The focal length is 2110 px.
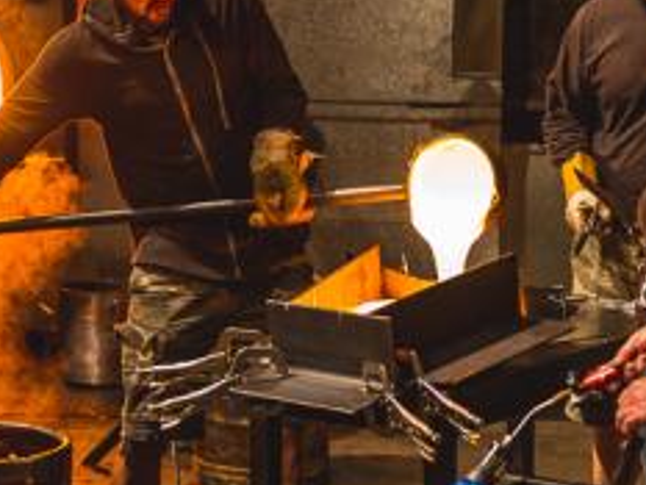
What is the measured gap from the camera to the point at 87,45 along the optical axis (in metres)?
6.88

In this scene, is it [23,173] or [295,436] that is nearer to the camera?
[295,436]

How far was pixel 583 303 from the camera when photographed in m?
6.91

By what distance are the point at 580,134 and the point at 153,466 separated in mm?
2016

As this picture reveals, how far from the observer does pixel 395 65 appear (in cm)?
953

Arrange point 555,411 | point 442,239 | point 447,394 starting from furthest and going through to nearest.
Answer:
1. point 555,411
2. point 442,239
3. point 447,394

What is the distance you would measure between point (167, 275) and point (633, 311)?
1.52 metres

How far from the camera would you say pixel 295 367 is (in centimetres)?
604

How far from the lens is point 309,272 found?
720cm

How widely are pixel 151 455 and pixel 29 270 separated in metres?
3.80

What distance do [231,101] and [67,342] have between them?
3458mm

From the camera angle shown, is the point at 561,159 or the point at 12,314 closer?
the point at 561,159

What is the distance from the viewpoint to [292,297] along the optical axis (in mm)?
6584

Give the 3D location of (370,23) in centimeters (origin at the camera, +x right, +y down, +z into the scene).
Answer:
(21, -99, 950)

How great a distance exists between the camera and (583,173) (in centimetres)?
752

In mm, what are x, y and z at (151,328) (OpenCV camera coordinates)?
(-566, 283, 6929)

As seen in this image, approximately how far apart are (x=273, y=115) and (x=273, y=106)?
0.03 m

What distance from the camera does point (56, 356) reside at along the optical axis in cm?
1061

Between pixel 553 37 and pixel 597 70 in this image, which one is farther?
pixel 553 37

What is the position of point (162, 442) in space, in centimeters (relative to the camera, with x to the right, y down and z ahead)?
(-52, 65, 685)

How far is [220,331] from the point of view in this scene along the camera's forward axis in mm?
6941

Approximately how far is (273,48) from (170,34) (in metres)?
0.37

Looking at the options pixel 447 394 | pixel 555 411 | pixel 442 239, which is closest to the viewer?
pixel 447 394
